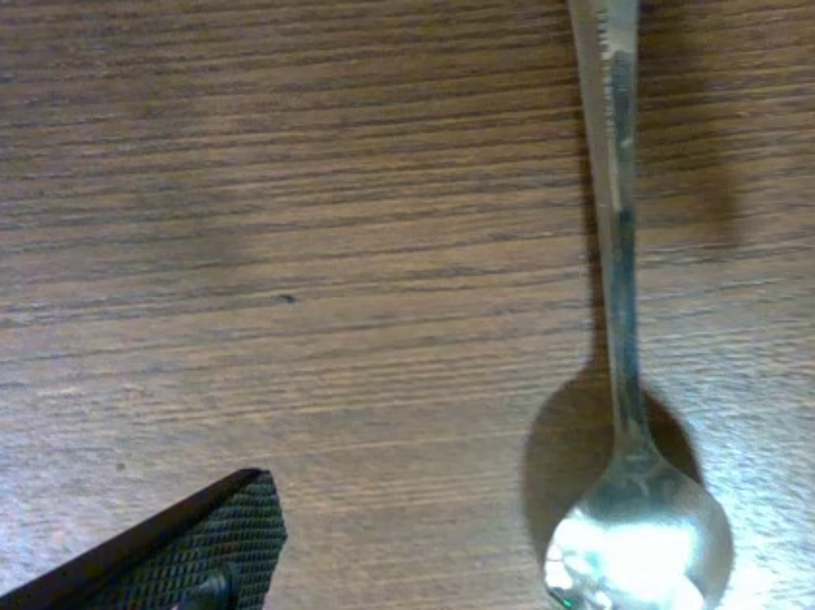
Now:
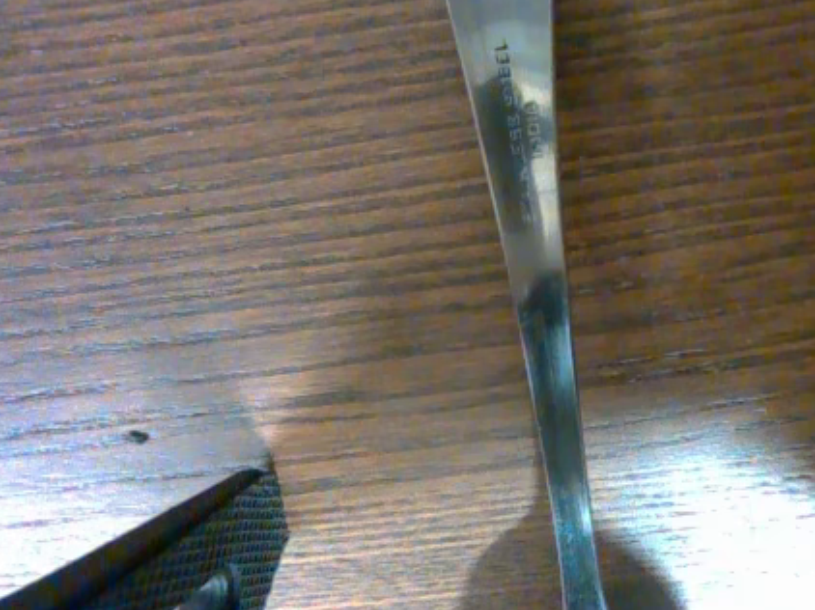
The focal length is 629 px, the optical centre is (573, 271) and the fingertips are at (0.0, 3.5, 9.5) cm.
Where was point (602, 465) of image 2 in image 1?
[643, 330]
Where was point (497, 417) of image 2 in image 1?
[567, 291]
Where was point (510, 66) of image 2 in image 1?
[606, 25]
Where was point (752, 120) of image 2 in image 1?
[767, 75]
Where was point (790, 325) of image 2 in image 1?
[787, 227]
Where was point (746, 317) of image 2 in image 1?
[754, 220]
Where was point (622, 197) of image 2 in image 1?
[671, 127]
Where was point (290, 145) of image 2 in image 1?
[430, 75]
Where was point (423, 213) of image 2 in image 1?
[523, 132]
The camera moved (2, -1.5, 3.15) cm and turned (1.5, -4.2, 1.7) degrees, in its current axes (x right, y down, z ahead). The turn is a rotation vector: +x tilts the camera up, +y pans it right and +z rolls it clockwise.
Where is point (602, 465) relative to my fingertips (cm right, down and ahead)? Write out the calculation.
In image 1: (643, 330)
Lens distortion: small
With the camera's turn undone = (643, 330) rotated by (-1.5, 4.2, -1.7) degrees = (692, 345)
Shift in y = 345 - 465 = -120 px
Pixels from centre = 345 - 271 = 74 px
Depth = (focal length * move down - pixels from centre * move ahead) / shift = (629 * (-1.5) - 74 * 3.15) / (-120) = (-943.5 - 233.1) / (-120) = -1176.6 / (-120) = 9.8 cm
Right of the camera = (x - centre x) * depth / focal length = (602 - 573) * 9.8 / 629 = 0.5 cm
Down from the camera = (y - centre y) * depth / focal length = (465 - 271) * 9.8 / 629 = 3.0 cm
From the fingertips = (right, down, depth) - fingertips = (0.5, 3.0, 9.8) - (0.0, 3.5, 9.5) = (0.5, -0.5, 0.3) cm
Would the fingertips close on that exact spot? maybe
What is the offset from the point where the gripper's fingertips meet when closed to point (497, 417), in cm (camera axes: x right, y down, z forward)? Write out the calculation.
In image 1: (567, 291)
Lens distortion: small
With the camera's turn undone = (567, 291) rotated by (-1.5, 4.2, -1.7) degrees = (614, 307)
Shift in x = 614 - 497 = 117 px
Pixels from centre = 614 - 573 = 41 px
Depth = (focal length * move right - pixels from centre * move ahead) / shift = (629 * 2 - 41 * 3.15) / 117 = (1258 - 129.15) / 117 = 1128.85 / 117 = 9.6 cm
Right of the camera = (x - centre x) * depth / focal length = (497 - 573) * 9.6 / 629 = -1.2 cm
Down from the camera = (y - centre y) * depth / focal length = (417 - 271) * 9.6 / 629 = 2.2 cm
From the fingertips = (right, down, depth) - fingertips = (-1.2, 2.2, 9.6) - (0.0, 3.5, 9.5) = (-1.2, -1.3, 0.1) cm
Would the fingertips close on that exact spot? maybe
